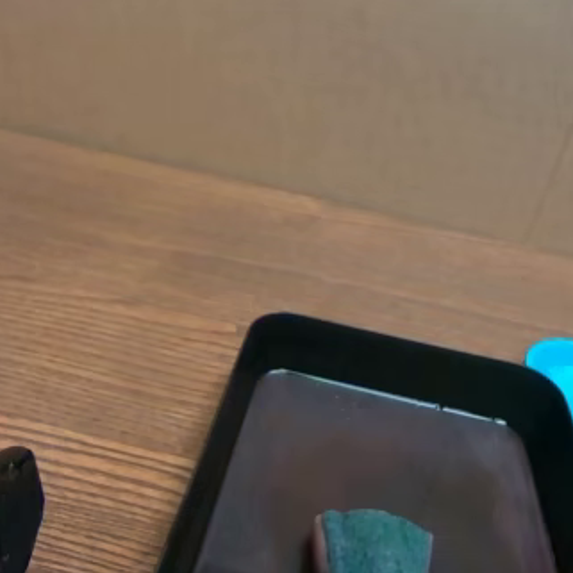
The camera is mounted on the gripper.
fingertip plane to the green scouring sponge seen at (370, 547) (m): 0.10
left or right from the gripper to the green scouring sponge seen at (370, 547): right
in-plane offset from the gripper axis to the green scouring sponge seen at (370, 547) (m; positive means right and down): 0.02, 0.14
